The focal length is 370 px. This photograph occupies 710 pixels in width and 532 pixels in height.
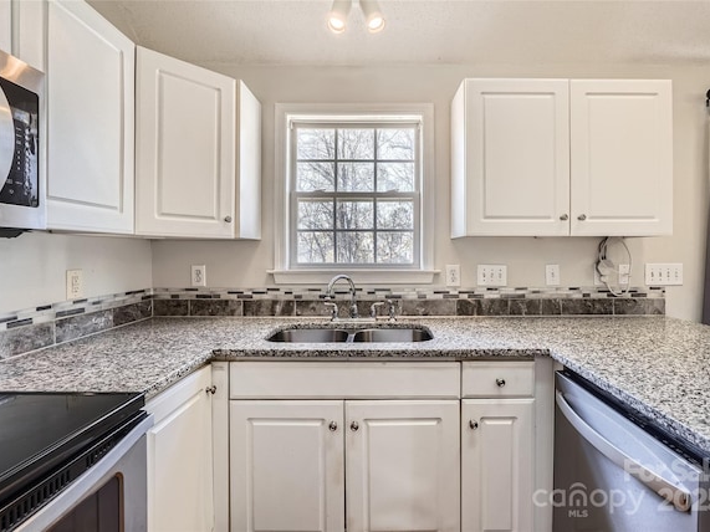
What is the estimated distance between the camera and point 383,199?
7.12 feet

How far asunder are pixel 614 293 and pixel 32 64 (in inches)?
105

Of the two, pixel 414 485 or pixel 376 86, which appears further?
pixel 376 86

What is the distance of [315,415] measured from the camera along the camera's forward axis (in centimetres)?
140

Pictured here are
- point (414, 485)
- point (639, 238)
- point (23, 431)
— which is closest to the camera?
point (23, 431)

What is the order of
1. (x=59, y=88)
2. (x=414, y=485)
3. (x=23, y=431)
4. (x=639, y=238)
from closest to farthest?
1. (x=23, y=431)
2. (x=59, y=88)
3. (x=414, y=485)
4. (x=639, y=238)

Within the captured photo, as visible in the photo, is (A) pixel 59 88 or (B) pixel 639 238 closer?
(A) pixel 59 88

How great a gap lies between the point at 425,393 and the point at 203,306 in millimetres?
1317

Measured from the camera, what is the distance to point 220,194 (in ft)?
5.60

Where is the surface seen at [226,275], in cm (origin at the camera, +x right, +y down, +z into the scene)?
(-72, 5, 208)

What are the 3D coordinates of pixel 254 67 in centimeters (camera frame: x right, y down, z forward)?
(-57, -112, 208)

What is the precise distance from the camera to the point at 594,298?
2053mm

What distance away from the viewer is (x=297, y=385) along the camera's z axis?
1407 millimetres

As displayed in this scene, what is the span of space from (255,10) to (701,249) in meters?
2.71

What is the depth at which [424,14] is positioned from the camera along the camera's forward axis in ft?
6.07

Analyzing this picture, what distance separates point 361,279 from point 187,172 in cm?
102

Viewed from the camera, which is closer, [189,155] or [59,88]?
[59,88]

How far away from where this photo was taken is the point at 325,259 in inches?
84.9

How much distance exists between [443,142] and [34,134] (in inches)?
70.0

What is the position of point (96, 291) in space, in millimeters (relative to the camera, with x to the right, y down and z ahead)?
(-1149, 114, 1637)

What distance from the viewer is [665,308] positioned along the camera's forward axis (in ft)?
6.78

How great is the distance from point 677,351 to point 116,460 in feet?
5.73

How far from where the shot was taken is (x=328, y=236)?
7.11 feet
